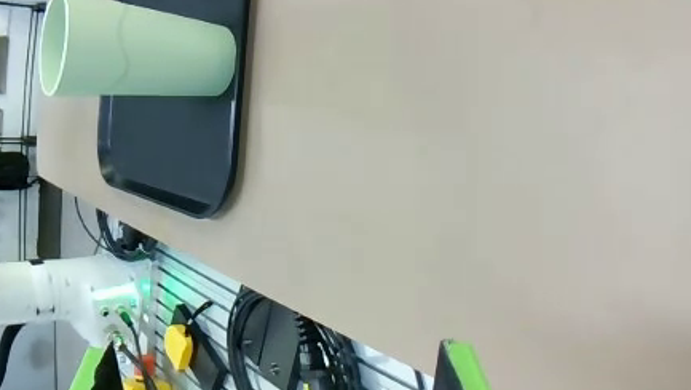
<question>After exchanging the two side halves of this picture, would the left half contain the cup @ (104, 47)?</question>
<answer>no</answer>
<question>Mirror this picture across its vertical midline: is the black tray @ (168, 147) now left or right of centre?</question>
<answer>right</answer>
